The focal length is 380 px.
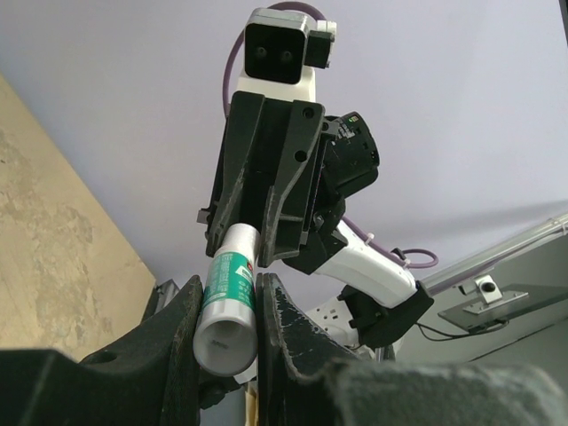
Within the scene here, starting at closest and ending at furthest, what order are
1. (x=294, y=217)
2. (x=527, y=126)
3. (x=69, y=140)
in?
1. (x=294, y=217)
2. (x=69, y=140)
3. (x=527, y=126)

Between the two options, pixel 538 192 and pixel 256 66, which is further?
pixel 538 192

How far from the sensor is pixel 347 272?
461 mm

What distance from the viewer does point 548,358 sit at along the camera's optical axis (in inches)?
112.46

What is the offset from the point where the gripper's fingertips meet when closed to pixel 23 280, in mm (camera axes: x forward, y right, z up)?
(318, -318, -62)

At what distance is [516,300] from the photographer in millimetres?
831

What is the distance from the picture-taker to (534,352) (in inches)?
115.05

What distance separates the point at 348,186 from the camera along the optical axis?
37.1cm

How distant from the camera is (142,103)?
709 millimetres

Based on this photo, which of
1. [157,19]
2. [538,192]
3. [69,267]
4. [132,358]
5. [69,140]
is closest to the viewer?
[132,358]

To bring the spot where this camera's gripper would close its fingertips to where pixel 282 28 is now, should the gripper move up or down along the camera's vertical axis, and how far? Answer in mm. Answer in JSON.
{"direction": "up", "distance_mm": 146}

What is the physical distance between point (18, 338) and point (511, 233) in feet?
3.127

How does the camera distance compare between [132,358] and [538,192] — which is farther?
[538,192]

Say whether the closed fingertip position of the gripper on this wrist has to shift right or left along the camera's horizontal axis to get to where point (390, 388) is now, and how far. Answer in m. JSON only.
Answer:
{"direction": "right", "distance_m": 0.027}

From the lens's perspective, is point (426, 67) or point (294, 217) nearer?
point (294, 217)

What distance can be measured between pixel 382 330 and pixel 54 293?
0.463m

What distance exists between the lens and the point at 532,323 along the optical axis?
3.056m

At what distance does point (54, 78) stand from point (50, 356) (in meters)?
0.804

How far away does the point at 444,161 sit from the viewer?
0.806 meters

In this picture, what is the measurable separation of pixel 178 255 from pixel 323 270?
480 mm

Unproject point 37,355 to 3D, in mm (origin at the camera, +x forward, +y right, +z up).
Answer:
(32, -22, -13)

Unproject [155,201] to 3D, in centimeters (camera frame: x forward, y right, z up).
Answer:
(77.9, -26.8, 2.5)

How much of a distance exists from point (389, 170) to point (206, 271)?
451 mm

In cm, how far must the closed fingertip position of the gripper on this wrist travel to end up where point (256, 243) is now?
4.0

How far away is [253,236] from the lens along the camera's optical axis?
0.185 m

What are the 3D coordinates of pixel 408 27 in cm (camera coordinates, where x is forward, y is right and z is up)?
(70.2, 22.3, 33.3)

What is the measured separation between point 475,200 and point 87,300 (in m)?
0.785
